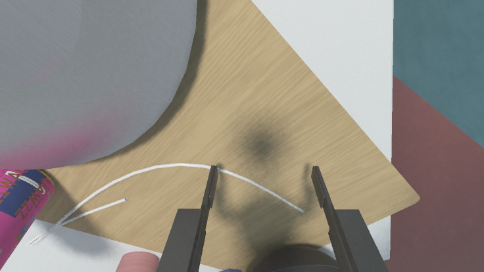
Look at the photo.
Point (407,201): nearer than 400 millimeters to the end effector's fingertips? Yep
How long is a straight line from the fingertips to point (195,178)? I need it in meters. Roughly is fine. The gap is 0.07 meters.
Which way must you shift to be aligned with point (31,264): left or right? left
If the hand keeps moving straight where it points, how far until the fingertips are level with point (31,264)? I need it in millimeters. 24 millimeters from the fingertips.
